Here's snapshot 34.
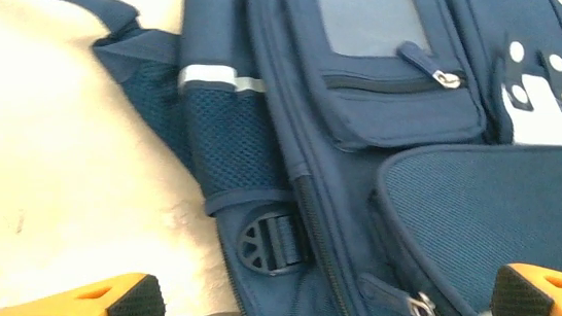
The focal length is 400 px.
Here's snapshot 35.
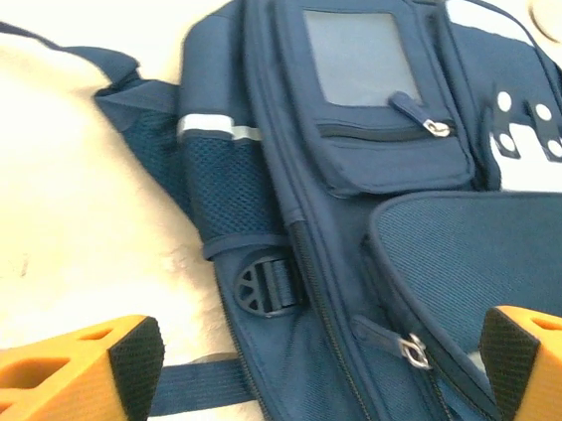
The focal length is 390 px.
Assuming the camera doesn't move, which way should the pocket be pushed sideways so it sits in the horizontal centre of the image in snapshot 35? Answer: left
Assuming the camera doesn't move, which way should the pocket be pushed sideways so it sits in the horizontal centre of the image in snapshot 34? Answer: left
